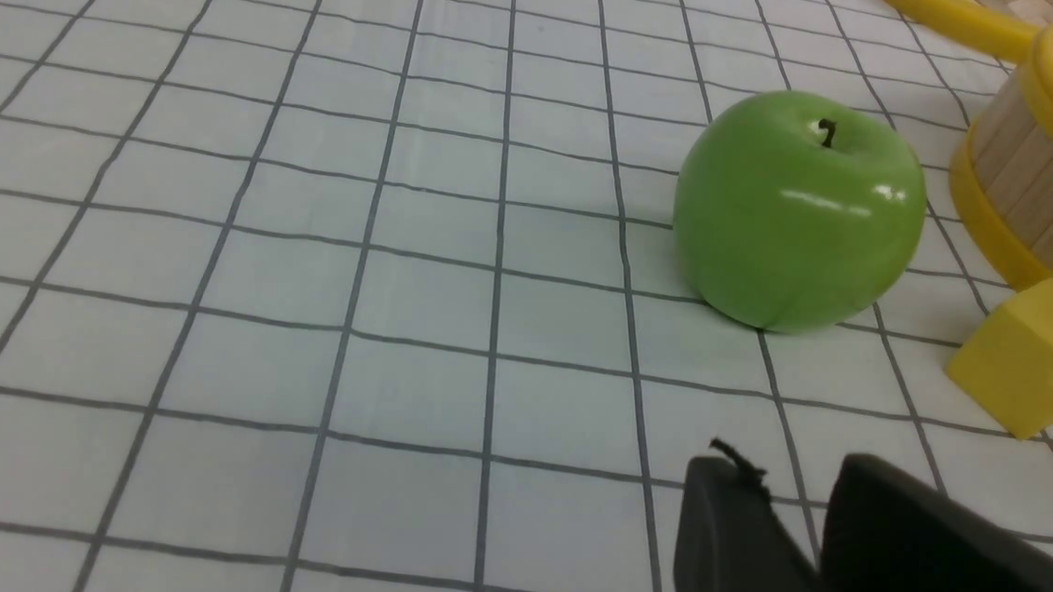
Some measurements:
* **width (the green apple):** 0.08 meters
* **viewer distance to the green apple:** 0.26 meters
